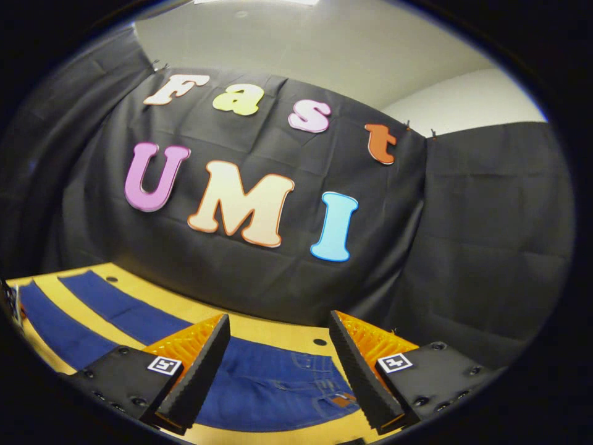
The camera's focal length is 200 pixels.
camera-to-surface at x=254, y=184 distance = 706 mm
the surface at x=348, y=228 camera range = 792 mm
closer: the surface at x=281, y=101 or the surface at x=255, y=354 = the surface at x=255, y=354
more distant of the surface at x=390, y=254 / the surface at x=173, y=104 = the surface at x=390, y=254
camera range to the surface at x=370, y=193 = 827 mm
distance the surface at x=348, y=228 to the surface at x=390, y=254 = 296 mm
